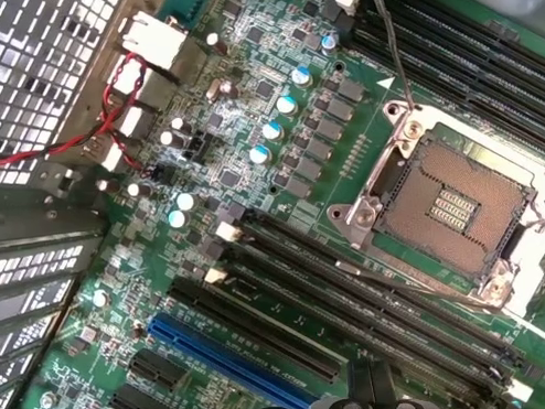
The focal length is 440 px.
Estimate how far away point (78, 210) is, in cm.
20.8
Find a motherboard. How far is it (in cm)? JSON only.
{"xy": [309, 222], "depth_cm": 21.1}
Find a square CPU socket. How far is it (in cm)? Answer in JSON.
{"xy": [451, 208], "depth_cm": 20.7}
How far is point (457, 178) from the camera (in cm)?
20.5
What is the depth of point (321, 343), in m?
0.21
